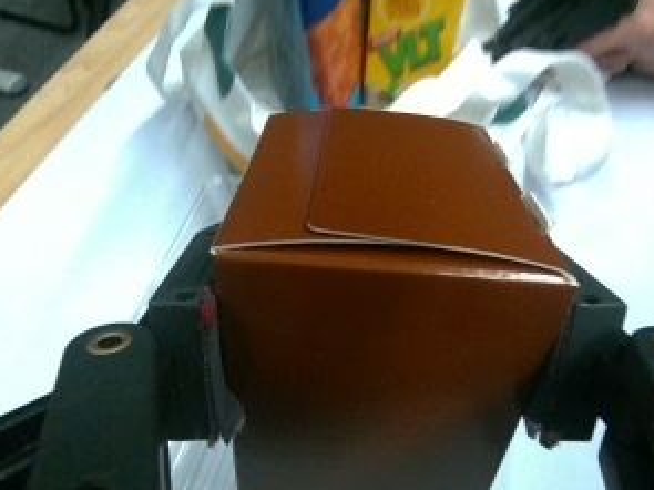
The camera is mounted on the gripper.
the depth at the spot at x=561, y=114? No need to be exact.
Around 399 mm.
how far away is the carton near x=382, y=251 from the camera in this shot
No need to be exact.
Around 73 mm.
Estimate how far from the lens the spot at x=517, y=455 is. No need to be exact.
Around 256 mm.
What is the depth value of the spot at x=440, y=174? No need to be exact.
Around 93 mm.
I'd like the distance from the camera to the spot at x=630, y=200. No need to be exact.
Around 351 mm.
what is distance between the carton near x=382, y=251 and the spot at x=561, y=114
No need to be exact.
Around 391 mm.
